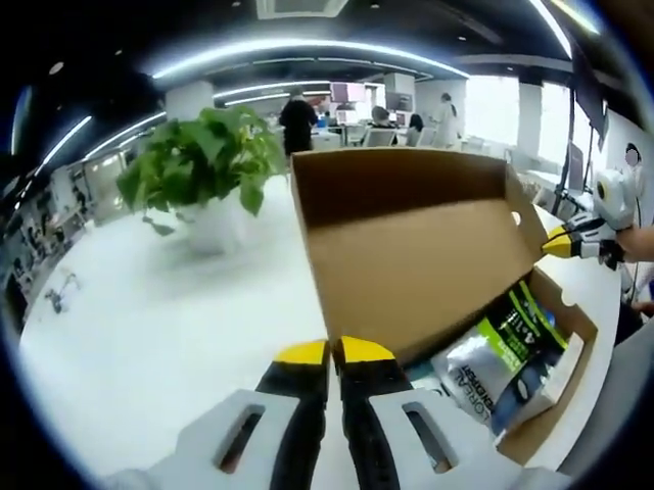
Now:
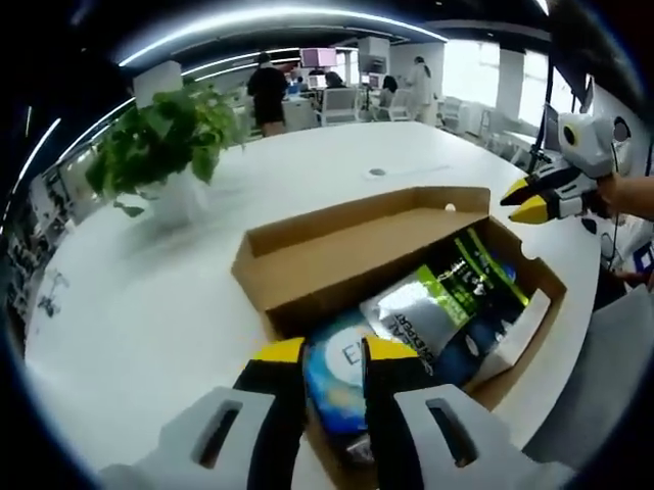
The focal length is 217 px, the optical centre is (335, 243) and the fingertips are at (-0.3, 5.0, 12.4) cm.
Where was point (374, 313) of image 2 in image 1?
[443, 366]
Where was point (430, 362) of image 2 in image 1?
[490, 408]
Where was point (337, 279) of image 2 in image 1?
[408, 329]
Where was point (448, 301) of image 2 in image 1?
[504, 351]
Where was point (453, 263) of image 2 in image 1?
[507, 315]
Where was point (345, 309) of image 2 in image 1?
[417, 363]
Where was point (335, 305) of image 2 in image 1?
[408, 359]
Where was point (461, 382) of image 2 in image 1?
[510, 422]
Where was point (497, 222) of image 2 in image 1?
[541, 272]
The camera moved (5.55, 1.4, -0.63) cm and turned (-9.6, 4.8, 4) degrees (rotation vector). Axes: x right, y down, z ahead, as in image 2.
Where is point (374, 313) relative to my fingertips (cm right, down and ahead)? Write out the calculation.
In image 1: (443, 366)
Lens distortion: too large to triangulate
Depth ≈ 18.5 cm
Right of the camera ≈ 3.5 cm
Down from the camera ≈ 6.4 cm
Offset = (right, down, depth) - fingertips = (3.5, 6.4, 18.5) - (-0.3, 5.0, 12.4) = (3.8, 1.4, 6.1) cm
Would the fingertips close on that exact spot? no
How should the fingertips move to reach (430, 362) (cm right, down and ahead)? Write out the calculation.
In image 1: (490, 408)
Lens distortion: too large to triangulate
Depth ≈ 15.1 cm
Right of the camera ≈ 8.2 cm
Down from the camera ≈ 10.2 cm
Offset = (right, down, depth) - fingertips = (8.2, 10.2, 15.1) - (-0.3, 5.0, 12.4) = (8.5, 5.2, 2.7) cm
Would the fingertips close on that exact spot? no
